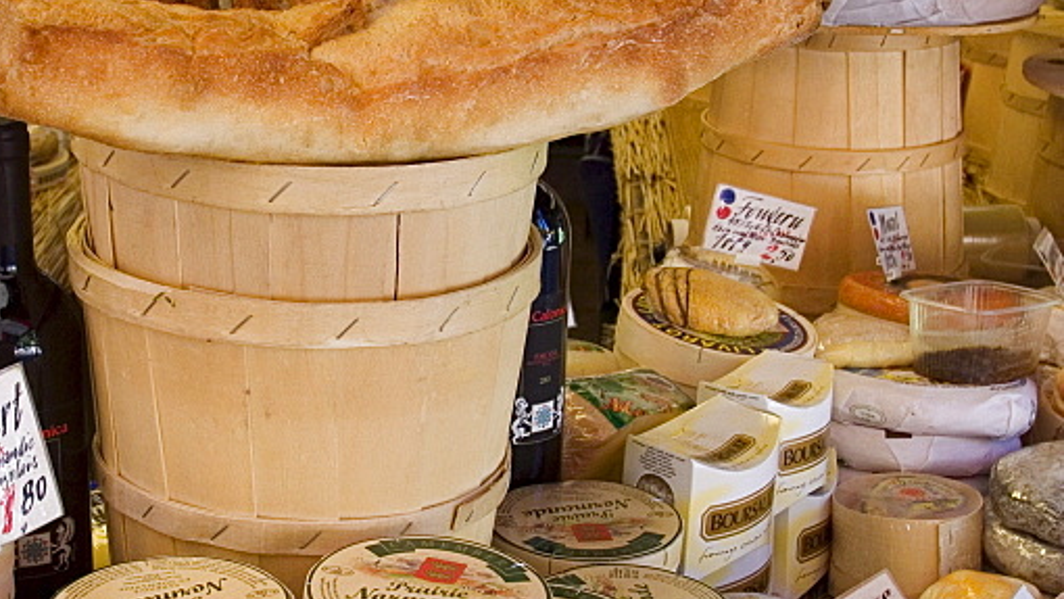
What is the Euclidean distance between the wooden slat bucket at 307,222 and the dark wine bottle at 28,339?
around 0.19 metres
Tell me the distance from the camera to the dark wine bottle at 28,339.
around 1.47 metres
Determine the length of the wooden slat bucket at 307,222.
around 0.21 metres
